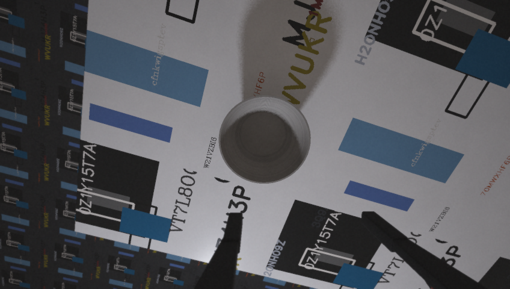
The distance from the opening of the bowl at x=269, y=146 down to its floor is 35 mm.
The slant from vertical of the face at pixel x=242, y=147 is 31 deg.
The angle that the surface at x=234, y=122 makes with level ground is 60 deg.
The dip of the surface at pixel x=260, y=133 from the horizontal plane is 0 deg.
